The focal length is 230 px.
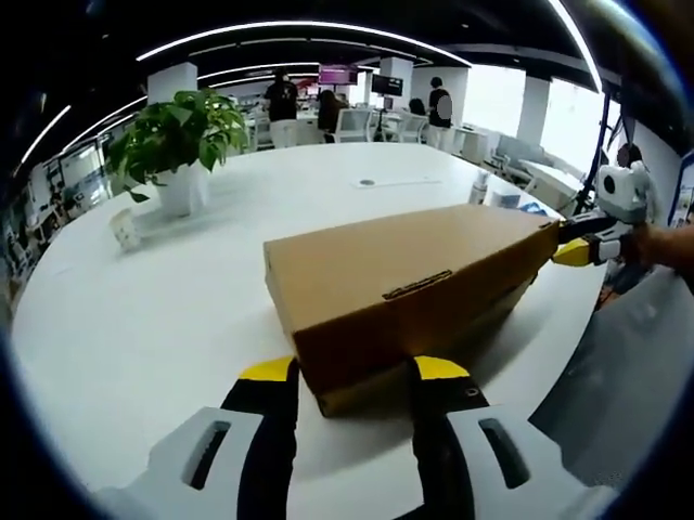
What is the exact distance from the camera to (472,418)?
1.99 inches

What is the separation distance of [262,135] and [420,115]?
7.695ft

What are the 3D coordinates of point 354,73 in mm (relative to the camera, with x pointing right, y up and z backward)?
(-16, 2801, -2644)

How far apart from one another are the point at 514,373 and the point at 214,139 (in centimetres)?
67.8

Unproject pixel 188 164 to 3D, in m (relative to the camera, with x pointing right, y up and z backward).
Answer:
(-0.356, 0.200, -0.363)

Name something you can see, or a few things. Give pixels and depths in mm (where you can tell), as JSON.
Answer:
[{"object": "paper cup", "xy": [125, 230]}, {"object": "potted plant", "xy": [179, 135], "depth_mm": 295}, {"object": "brown cardboard shoe box", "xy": [413, 282], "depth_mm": 102}, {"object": "white table", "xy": [130, 325]}]

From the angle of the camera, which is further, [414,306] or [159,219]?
[159,219]

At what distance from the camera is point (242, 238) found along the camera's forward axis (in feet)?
1.223

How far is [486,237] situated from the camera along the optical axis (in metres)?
0.148

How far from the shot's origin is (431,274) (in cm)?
10.7

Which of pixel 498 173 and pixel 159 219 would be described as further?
pixel 498 173

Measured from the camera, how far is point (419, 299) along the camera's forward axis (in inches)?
3.86

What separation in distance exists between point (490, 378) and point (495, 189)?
725mm

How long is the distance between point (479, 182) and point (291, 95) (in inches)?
106.77

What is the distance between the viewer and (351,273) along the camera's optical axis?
0.379 feet

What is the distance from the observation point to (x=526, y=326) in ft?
0.809

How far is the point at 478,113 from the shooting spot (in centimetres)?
412.8
